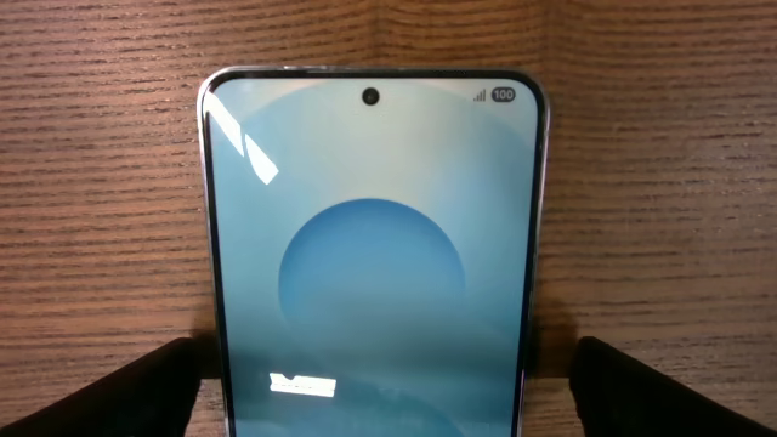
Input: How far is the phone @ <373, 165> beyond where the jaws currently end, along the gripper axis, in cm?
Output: 1 cm
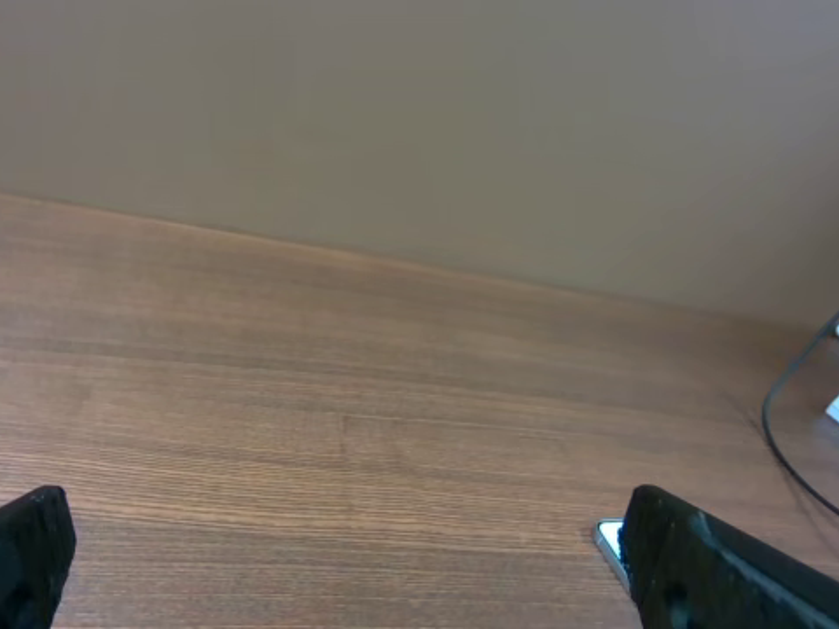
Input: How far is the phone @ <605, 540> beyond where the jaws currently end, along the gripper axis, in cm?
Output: 18 cm
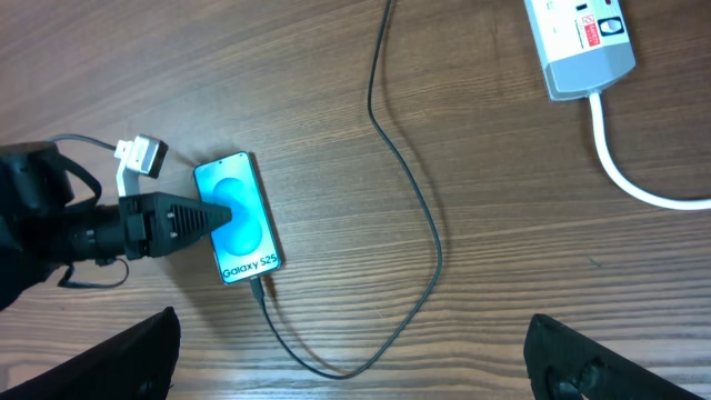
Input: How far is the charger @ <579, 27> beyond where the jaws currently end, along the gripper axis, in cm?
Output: 27 cm
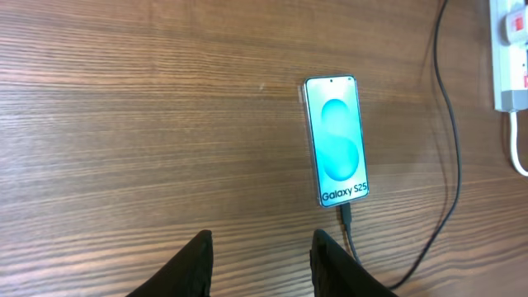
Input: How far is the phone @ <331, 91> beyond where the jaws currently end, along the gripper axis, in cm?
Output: 23 cm
